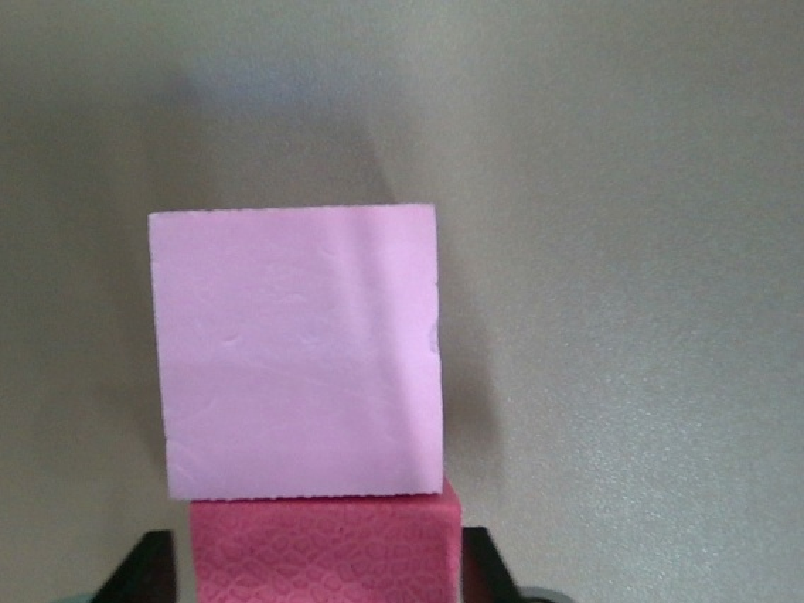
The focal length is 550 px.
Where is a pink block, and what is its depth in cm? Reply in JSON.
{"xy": [337, 588], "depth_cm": 12.2}
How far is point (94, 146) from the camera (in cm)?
17.9
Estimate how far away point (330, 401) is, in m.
0.116
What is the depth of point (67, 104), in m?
0.179
